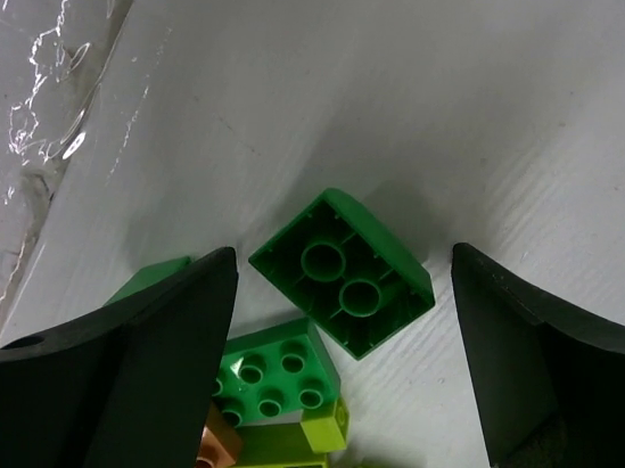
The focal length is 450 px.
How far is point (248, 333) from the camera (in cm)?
16.4
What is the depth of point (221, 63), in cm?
13.2
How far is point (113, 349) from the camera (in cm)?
7.5
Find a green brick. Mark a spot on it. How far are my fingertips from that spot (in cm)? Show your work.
Where the fingertips would meet: at (343, 256), depth ≈ 14.9 cm
Green brick: at (336, 262), depth ≈ 13.3 cm
Forward = object depth - fingertip depth = 13.3 - 14.9 = -1.6 cm
Right of the fingertips ≈ -0.2 cm
Down from the fingertips ≈ 0.0 cm
Straight-line distance = √(forward² + right² + down²) = √((-1.6)² + (-0.2)² + 0.0²) = 1.6 cm
